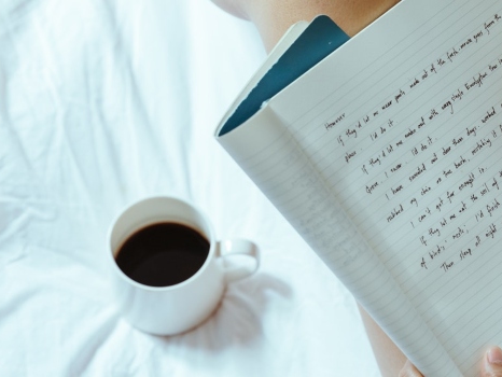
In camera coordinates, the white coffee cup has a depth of 0.843 m.
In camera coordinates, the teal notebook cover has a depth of 0.676 m.
